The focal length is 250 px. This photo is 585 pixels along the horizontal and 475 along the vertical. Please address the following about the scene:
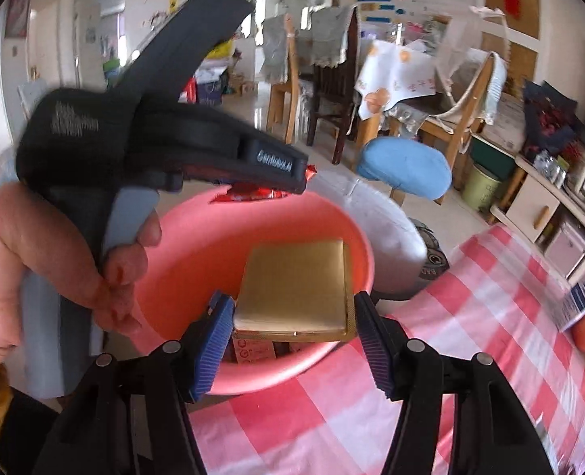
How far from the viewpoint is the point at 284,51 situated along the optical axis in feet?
3.828

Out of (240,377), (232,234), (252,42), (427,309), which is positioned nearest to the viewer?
(240,377)

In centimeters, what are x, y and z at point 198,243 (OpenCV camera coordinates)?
(-10.7, 0.7, 26.7)

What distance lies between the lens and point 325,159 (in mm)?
1446

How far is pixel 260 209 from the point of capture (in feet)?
0.931

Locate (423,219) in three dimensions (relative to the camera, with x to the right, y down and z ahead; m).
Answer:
(0.645, -0.089, 1.097)

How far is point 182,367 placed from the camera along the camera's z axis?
0.066m

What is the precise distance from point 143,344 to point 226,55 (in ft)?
10.295

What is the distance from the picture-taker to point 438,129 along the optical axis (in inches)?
40.01

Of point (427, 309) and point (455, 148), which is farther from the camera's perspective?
point (455, 148)

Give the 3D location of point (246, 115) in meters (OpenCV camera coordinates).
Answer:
(-0.450, -1.186, 2.162)

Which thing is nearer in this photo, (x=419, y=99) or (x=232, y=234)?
(x=232, y=234)

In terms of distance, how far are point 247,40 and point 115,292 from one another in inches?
136.41

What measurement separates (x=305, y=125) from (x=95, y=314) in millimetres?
1853

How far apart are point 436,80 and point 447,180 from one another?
77.0 centimetres

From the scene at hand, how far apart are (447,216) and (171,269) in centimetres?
130.8

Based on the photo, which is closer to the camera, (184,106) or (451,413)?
(184,106)

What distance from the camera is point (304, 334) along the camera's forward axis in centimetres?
10.9

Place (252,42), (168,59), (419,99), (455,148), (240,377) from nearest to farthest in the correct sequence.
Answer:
1. (168,59)
2. (240,377)
3. (455,148)
4. (419,99)
5. (252,42)

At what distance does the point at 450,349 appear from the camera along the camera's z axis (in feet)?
0.617

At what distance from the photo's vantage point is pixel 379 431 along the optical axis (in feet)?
0.452

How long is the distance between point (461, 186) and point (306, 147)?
1077 mm

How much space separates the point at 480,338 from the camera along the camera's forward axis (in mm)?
193
